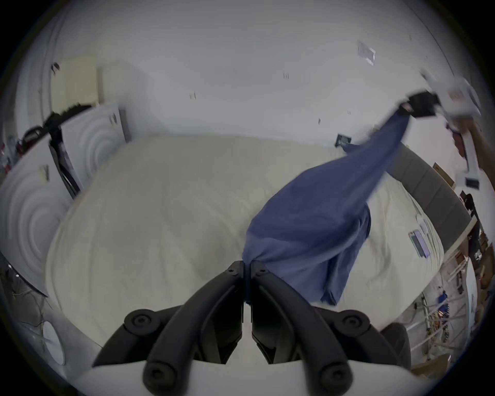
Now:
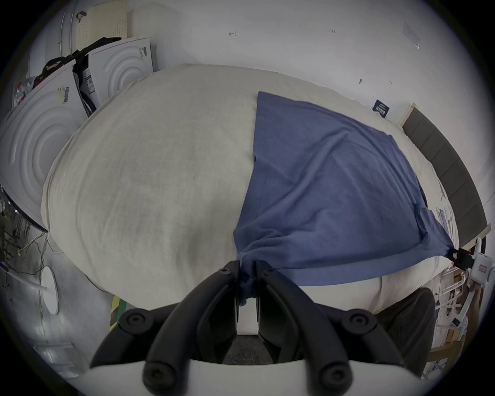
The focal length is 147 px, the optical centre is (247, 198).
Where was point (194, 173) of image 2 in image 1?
[169, 293]
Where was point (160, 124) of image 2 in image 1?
[136, 238]
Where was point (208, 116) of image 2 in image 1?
[172, 230]
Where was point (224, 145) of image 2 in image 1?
[187, 266]
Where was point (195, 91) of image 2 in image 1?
[160, 188]
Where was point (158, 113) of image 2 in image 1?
[132, 221]
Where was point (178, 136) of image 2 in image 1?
[152, 256]
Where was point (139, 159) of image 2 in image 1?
[128, 276]
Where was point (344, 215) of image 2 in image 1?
hidden
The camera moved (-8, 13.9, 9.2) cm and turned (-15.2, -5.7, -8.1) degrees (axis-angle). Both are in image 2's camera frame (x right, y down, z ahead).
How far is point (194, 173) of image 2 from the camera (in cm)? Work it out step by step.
In image 1: (169, 293)
Lens distortion: too large to triangulate
Depth by eye ≈ 20.0 cm
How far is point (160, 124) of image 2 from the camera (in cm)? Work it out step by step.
In image 1: (136, 238)
Lens distortion: too large to triangulate
Depth by eye ≈ 25.6 cm
